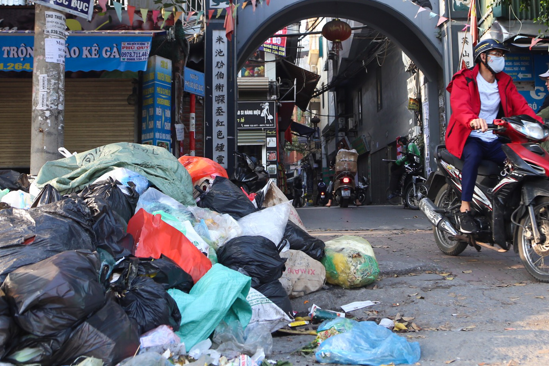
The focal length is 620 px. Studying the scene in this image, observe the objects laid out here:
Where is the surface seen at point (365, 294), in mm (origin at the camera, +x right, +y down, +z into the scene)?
(626, 763, 4260)

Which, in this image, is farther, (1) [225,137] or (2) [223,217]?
(1) [225,137]

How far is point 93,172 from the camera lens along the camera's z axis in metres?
4.66

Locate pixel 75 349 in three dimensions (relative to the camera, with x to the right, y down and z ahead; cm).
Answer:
(-76, 63, 238)

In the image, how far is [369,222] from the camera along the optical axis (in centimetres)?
940

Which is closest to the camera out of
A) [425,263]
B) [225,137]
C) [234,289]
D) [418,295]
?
[234,289]

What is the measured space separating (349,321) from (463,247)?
264 centimetres

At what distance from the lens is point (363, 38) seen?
20.4m

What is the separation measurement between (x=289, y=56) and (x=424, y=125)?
9.81 metres

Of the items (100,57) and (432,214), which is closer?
(432,214)

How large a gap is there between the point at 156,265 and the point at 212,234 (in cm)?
95

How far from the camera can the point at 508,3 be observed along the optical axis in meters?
9.55

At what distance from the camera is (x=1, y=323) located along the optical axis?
2.28 metres

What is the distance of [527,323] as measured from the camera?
131 inches

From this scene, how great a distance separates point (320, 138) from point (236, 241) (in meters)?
32.2

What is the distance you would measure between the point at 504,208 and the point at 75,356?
3300mm

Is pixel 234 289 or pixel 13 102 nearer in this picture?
pixel 234 289

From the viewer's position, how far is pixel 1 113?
10.8 meters

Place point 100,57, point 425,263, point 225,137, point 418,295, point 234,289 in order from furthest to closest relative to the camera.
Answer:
point 225,137 → point 100,57 → point 425,263 → point 418,295 → point 234,289

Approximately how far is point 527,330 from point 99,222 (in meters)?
2.37

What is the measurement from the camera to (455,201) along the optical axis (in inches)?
215

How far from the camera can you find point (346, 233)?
7659mm

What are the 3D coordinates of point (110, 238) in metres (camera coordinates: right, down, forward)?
(-0.92, 0.31, 3.50)
